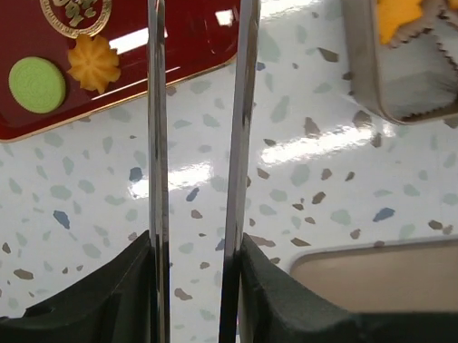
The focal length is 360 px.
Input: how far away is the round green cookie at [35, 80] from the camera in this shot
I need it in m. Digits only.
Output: 0.280
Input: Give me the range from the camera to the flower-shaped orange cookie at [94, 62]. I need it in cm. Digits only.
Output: 26.8
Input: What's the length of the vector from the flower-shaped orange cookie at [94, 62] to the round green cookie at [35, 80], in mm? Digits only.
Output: 54
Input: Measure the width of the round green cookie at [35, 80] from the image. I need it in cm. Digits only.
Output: 4.6
